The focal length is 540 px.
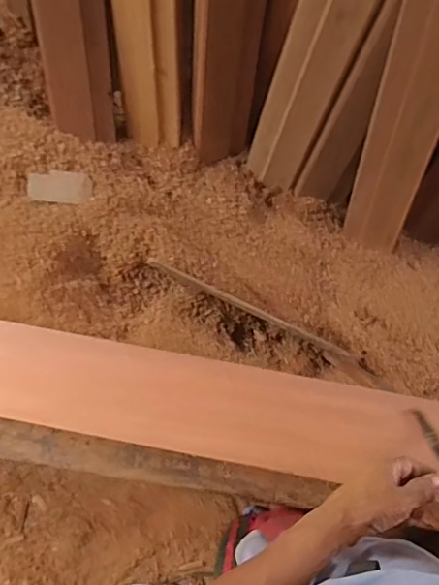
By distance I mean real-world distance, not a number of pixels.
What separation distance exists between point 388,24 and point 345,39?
0.212 ft

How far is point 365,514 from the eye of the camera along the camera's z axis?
1.673 ft

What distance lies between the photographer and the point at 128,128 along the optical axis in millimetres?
1041

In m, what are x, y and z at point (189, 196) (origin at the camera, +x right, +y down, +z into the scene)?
(-0.052, -0.175, 1.050)

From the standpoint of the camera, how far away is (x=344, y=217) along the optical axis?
1.097m

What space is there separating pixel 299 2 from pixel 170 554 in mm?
1172

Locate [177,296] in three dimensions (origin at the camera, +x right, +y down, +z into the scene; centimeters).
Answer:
(-7.1, 1.2, 99.2)

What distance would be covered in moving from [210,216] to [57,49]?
357 mm

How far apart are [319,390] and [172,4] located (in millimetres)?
594

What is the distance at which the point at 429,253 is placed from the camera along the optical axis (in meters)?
1.123

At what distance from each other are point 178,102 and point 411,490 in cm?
73.9

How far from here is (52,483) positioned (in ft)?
4.482

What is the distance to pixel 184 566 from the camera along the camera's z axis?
4.159ft

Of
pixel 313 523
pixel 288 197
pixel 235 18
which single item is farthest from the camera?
pixel 288 197

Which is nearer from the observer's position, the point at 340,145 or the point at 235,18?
the point at 235,18

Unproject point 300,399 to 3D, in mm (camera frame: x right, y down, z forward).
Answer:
(111, 145, 712)

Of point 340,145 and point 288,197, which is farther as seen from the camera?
point 288,197

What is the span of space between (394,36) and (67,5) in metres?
0.474

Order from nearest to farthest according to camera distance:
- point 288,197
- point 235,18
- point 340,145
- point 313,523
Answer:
1. point 313,523
2. point 235,18
3. point 340,145
4. point 288,197

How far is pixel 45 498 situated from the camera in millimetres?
1355

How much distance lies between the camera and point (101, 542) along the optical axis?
1.308 meters

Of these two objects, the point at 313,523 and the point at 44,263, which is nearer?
the point at 313,523

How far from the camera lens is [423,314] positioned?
1034mm
